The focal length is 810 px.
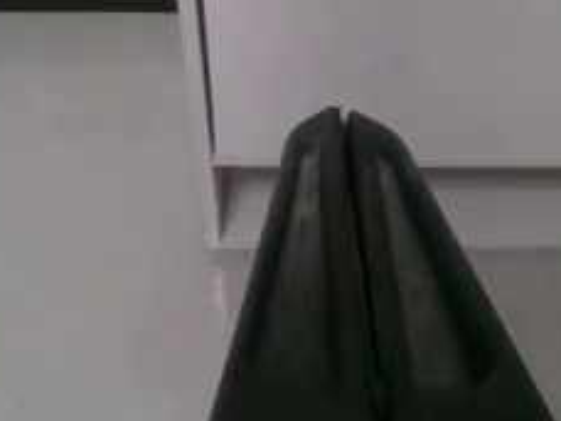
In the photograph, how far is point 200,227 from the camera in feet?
2.304

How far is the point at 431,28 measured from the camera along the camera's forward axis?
0.456m

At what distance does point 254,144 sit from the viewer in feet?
1.789

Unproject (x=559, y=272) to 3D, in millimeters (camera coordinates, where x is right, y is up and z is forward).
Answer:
(242, -53, 699)

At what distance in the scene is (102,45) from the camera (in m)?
0.791

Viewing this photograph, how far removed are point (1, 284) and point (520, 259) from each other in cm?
44.4

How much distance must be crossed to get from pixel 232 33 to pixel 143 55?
1.168 ft

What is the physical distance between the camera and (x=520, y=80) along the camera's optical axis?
49.8cm

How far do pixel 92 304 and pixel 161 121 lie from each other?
187 mm

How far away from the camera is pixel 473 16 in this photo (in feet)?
1.467

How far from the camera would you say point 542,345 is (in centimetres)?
66.6

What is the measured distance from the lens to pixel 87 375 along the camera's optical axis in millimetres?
636

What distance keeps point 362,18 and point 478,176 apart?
0.303 meters

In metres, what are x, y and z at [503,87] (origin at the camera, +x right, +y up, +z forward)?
(0.140, 0.078, 0.504)

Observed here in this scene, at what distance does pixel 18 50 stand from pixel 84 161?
0.149 metres

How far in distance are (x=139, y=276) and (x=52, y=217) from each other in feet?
0.315

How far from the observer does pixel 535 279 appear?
0.696 m

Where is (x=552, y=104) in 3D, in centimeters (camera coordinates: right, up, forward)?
(17.7, 6.9, 52.1)
